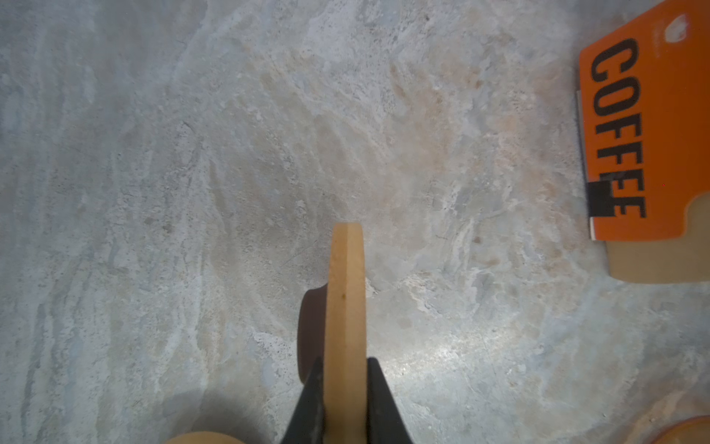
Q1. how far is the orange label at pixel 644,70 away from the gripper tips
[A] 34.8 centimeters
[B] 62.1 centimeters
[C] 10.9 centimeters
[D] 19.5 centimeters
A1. D

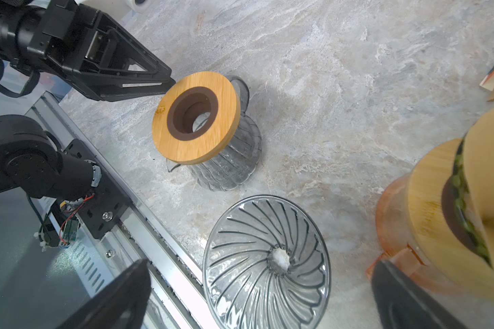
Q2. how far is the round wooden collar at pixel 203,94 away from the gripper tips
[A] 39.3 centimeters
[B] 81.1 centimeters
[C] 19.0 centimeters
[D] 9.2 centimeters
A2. C

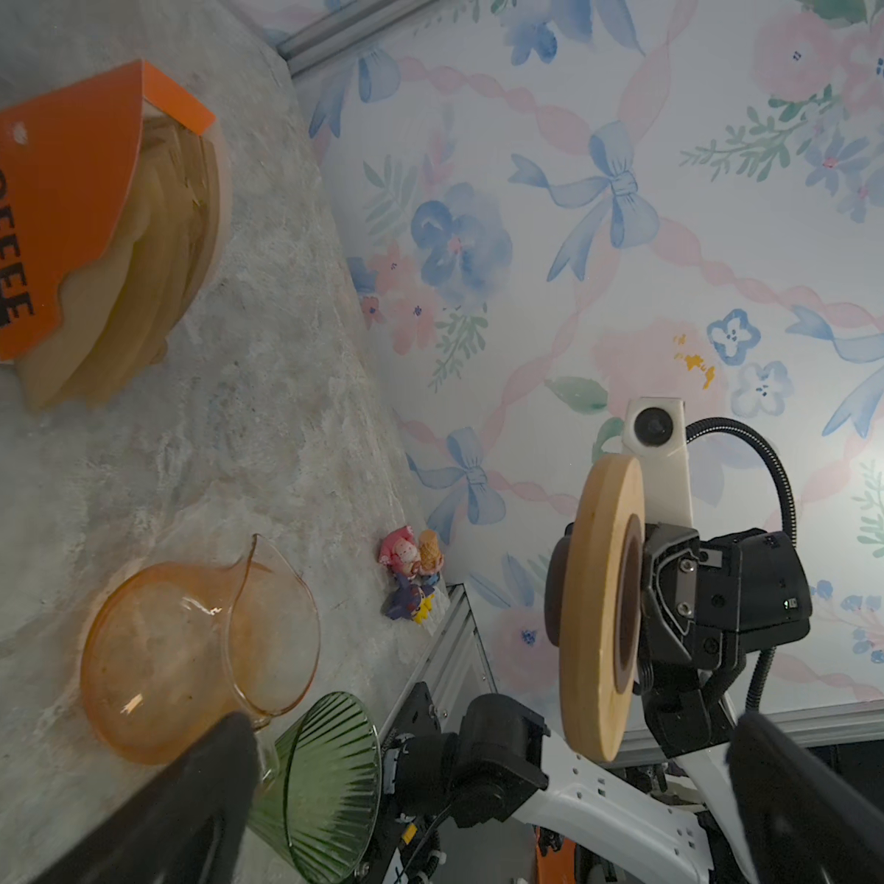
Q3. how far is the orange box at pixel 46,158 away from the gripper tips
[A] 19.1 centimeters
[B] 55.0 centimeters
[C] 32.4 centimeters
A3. C

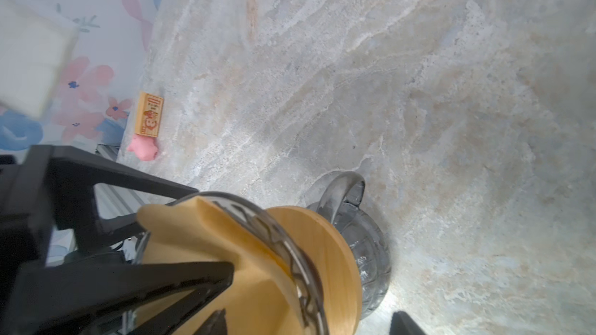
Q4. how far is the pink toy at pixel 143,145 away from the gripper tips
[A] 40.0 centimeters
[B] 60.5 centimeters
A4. A

